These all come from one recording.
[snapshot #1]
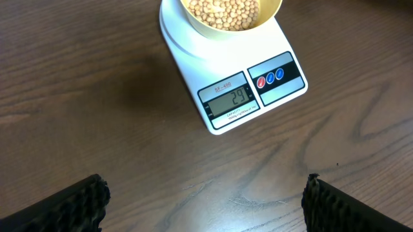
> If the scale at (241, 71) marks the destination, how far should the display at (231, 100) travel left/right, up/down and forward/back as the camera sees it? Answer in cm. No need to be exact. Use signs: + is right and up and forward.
[1, 4, 0]
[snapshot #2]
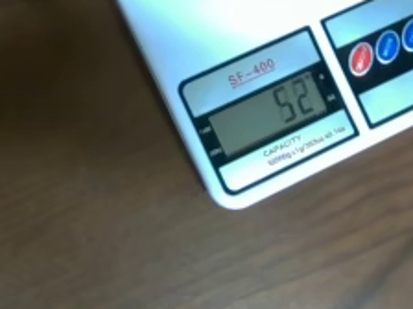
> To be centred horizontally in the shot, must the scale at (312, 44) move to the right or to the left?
left
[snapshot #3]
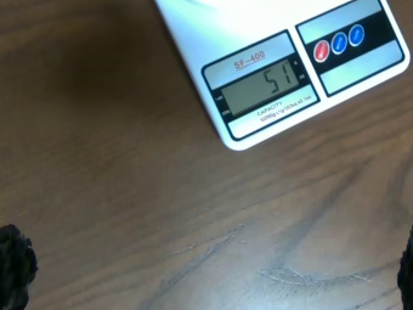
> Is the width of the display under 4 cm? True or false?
true
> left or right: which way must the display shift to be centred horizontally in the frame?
left
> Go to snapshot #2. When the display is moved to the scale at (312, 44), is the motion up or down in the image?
up
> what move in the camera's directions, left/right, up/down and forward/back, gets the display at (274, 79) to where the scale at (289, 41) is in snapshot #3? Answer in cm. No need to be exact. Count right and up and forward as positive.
[1, 3, 0]
